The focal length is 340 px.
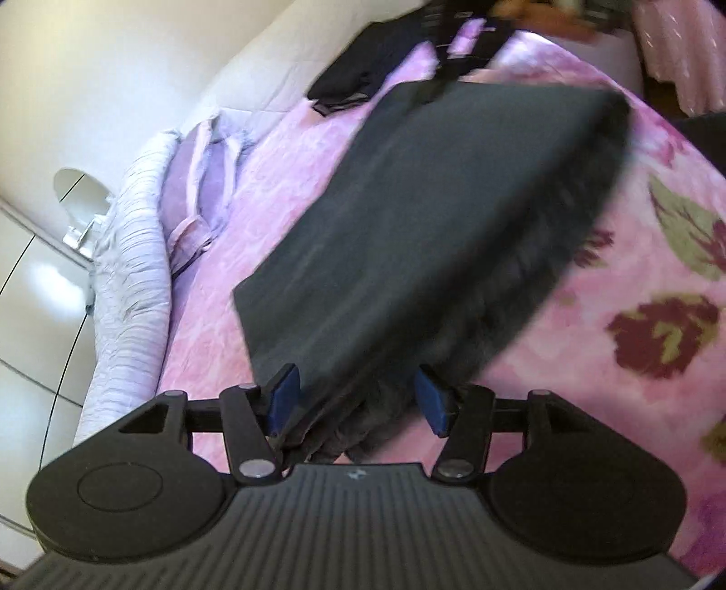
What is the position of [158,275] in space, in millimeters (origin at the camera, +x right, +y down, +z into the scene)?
(-441, -40, 649)

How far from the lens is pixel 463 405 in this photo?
0.294 ft

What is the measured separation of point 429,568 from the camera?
3.8cm

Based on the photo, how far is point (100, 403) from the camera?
1.614 feet

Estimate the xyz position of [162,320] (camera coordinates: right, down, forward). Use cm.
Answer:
(-41.7, 5.6, 63.0)

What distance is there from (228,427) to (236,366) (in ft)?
1.172

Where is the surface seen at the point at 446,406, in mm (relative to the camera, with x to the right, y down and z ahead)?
(26, 34, 96)

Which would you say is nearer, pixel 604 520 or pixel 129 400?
pixel 604 520

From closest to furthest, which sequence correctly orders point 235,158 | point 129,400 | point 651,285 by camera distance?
point 651,285 < point 129,400 < point 235,158

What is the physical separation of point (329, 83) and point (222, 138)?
17.99 inches

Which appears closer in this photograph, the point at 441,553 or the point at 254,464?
the point at 441,553

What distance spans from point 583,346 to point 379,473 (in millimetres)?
143

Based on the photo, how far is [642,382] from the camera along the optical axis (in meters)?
0.117

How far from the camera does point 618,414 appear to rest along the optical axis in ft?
0.392

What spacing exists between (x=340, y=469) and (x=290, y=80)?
1.003 m

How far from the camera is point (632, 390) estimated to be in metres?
0.119

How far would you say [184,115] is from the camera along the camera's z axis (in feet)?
3.048

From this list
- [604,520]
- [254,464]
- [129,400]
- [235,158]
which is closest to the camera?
[604,520]

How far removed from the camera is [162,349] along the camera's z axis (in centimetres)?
61.0

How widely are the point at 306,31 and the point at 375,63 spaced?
1.290 feet

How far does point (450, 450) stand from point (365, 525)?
1.13 inches

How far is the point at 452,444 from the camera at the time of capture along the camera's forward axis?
0.233ft

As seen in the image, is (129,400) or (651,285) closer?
(651,285)
